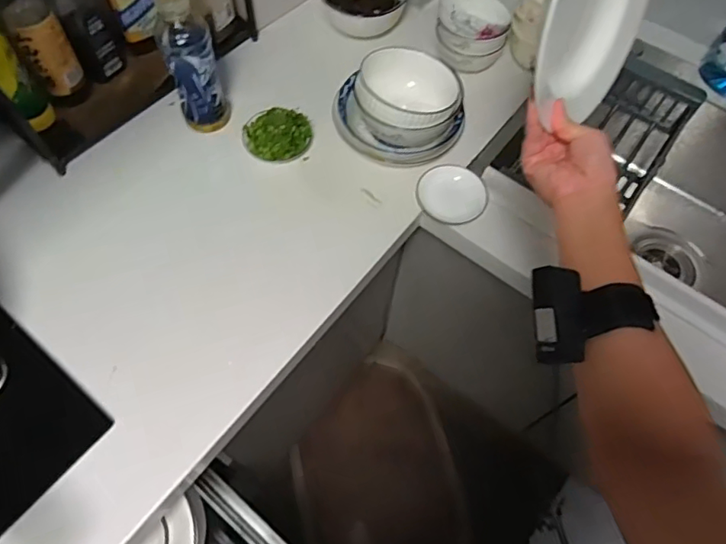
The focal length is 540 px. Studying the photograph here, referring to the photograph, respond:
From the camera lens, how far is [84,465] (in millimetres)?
597

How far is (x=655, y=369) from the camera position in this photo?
14.93 inches

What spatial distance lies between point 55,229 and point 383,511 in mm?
954

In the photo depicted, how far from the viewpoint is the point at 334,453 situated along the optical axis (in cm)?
131.3

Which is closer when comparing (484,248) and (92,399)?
(92,399)

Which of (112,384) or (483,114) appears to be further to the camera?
(483,114)

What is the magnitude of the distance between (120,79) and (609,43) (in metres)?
0.707

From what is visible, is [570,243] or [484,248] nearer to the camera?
[570,243]

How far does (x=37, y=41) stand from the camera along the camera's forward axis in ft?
2.269

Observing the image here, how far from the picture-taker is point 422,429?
1374 mm

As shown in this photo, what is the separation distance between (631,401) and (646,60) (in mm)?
788

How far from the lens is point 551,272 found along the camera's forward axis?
0.413 meters

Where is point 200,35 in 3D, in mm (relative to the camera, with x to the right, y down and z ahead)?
(-212, -310, 683)

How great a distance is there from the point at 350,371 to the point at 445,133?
0.761 meters

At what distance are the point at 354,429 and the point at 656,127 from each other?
0.927 meters

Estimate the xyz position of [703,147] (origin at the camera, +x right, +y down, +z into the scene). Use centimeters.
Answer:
(59.8, -22.1, 94.7)

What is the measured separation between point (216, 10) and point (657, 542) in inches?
33.57

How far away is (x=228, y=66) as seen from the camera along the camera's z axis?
918 mm

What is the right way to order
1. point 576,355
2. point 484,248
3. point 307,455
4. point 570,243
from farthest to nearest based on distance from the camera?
1. point 307,455
2. point 484,248
3. point 570,243
4. point 576,355

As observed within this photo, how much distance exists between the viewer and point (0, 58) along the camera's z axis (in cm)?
65.3

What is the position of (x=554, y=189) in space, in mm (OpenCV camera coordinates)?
(170, -75, 480)

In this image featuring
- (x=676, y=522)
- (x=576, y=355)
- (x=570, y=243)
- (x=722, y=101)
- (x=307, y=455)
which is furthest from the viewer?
(x=307, y=455)

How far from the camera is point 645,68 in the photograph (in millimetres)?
907
